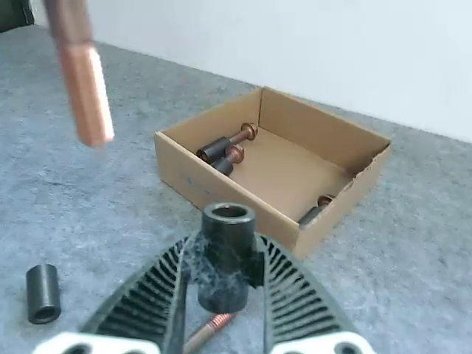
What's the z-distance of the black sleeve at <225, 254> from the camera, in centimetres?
10.4
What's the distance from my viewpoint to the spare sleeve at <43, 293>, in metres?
0.202
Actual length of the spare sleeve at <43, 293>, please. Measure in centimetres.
3.7
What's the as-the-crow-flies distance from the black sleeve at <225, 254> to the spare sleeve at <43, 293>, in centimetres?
15.8
